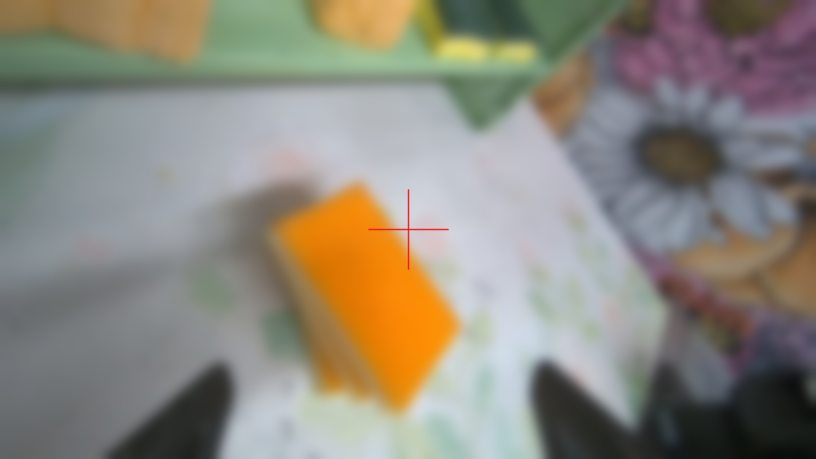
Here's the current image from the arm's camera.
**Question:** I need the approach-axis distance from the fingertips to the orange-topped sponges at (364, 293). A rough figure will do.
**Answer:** 0.08 m.

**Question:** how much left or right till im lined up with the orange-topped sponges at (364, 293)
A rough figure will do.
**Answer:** Left: 0.01 m.

